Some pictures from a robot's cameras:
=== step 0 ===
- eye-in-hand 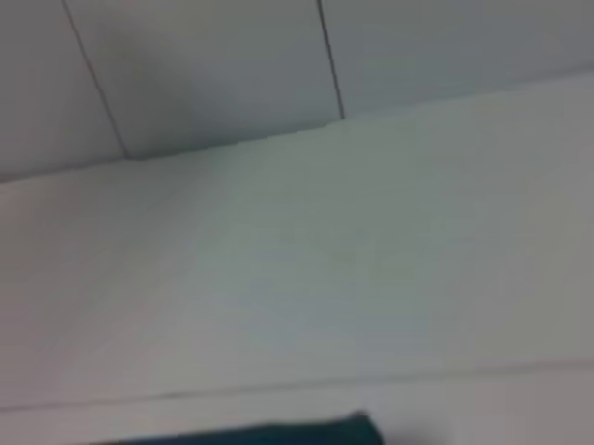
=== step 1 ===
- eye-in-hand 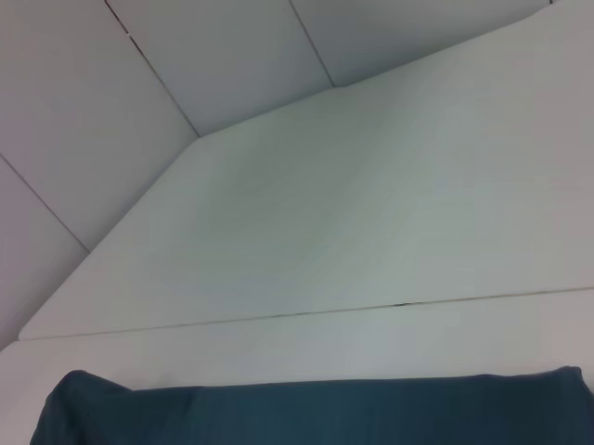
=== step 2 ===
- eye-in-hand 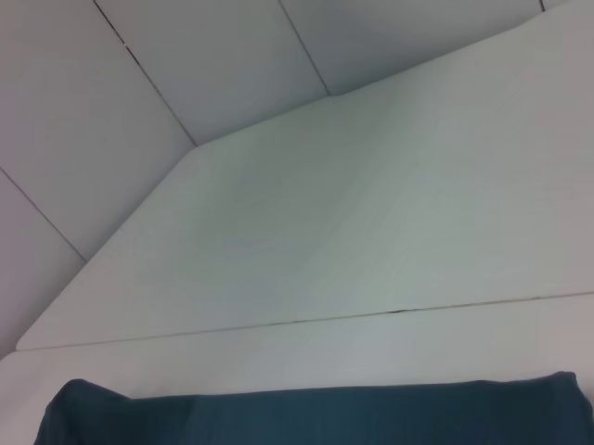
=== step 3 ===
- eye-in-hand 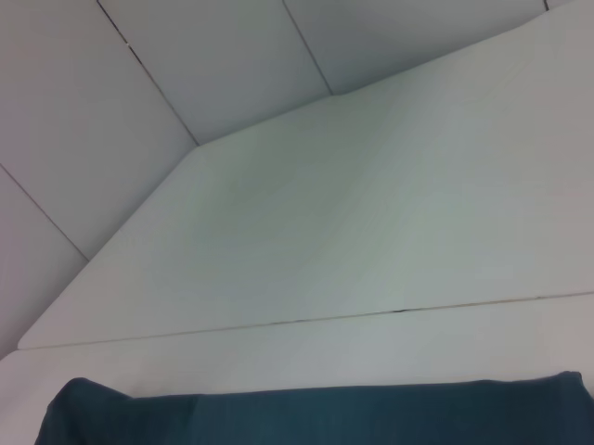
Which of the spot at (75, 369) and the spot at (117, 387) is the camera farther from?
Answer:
the spot at (75, 369)
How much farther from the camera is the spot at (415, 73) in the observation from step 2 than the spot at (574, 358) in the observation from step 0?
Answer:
22.8 inches
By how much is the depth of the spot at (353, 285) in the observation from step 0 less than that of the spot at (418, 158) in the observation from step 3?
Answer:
8.2 inches
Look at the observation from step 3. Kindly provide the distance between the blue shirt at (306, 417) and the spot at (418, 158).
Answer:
14.3 inches
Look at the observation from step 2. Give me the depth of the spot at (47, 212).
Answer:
40.8 inches
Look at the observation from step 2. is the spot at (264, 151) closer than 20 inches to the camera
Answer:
no
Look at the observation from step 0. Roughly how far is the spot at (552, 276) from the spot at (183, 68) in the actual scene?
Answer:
25.9 inches
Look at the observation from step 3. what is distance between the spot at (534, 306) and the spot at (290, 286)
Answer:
10.5 inches
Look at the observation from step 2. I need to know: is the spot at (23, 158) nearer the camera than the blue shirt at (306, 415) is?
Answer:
no
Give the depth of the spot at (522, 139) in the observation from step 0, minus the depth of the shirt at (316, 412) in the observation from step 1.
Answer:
9.9 inches
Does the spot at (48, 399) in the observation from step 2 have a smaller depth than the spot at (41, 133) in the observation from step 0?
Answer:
yes
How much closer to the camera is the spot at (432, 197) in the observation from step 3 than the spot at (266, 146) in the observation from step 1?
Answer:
15.8 inches
